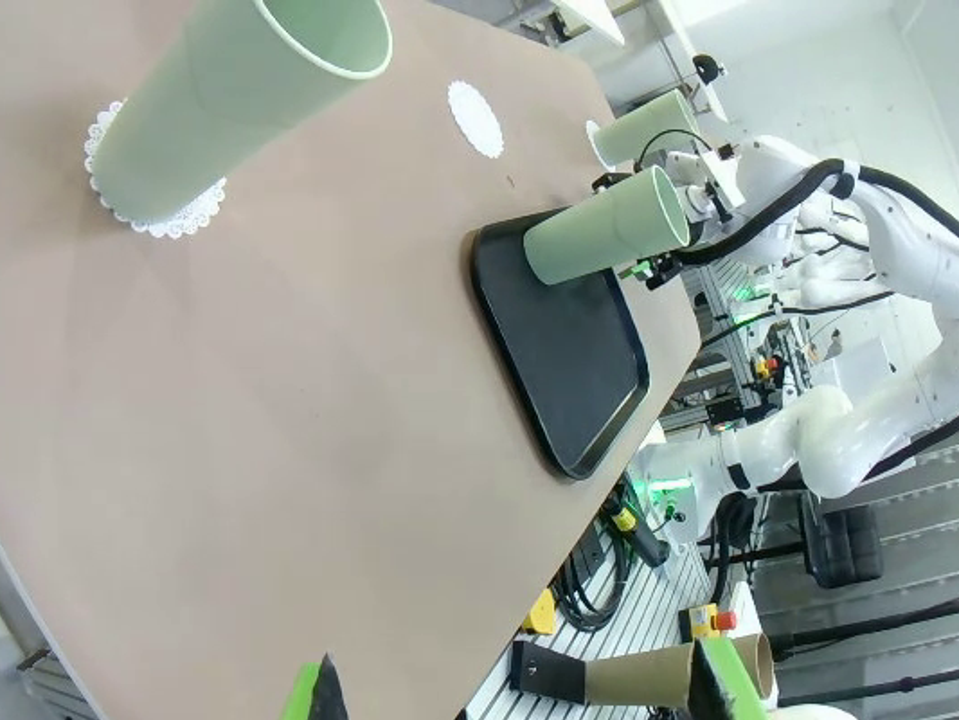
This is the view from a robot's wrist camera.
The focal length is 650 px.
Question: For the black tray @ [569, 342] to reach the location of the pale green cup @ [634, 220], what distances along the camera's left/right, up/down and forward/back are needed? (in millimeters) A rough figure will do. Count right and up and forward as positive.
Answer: [+53, +99, -124]

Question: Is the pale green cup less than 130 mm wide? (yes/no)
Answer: Yes.

